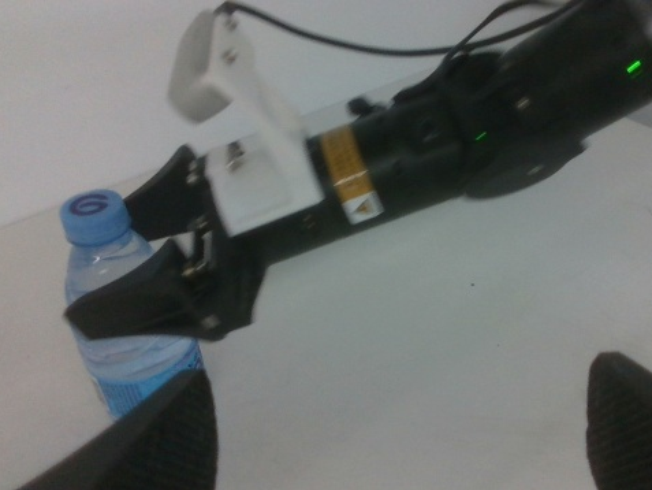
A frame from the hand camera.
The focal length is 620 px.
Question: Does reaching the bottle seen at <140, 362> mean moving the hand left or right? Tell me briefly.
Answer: Pretty sure it's left.

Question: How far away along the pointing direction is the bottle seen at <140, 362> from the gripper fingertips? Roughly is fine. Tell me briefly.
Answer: It's 21 cm.

